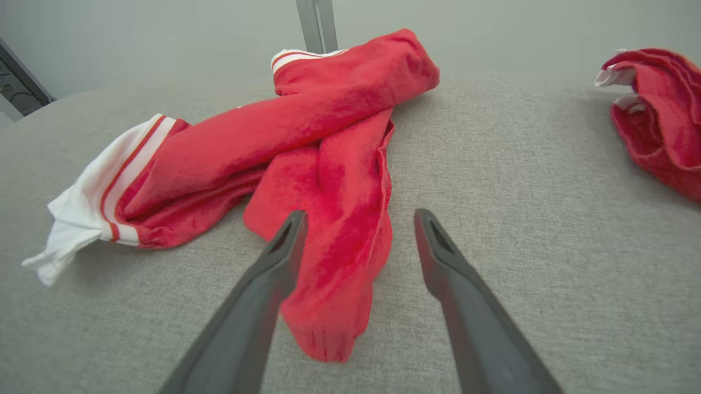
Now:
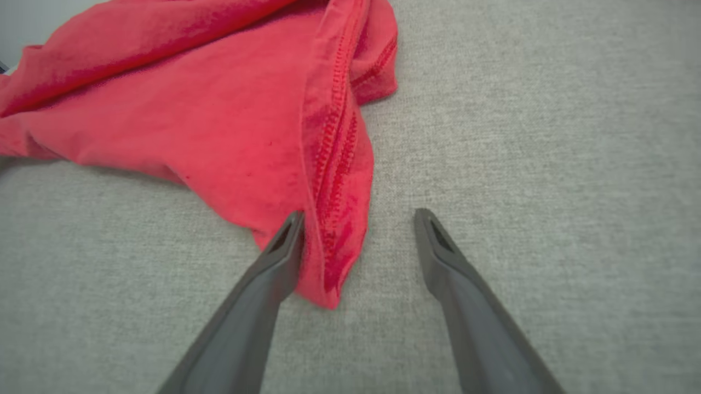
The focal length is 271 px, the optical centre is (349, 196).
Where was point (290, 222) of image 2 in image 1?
on the gripper
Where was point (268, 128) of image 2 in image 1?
hidden
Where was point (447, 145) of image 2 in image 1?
[391, 371]
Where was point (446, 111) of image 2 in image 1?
[399, 327]
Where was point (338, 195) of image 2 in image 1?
moved
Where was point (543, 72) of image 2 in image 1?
hidden
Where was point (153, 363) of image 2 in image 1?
out of view
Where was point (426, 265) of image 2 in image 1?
on the gripper
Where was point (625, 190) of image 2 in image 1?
out of view
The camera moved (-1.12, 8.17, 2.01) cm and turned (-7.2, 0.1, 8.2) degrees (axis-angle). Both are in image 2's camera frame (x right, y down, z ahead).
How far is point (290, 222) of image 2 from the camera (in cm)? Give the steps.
Same point in image 1: it moves with the camera, so can't triangulate
Depth by eye ≈ 9.8 cm
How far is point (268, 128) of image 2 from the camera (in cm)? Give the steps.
Same point in image 1: hidden, so can't triangulate
Depth by eye ≈ 13.1 cm
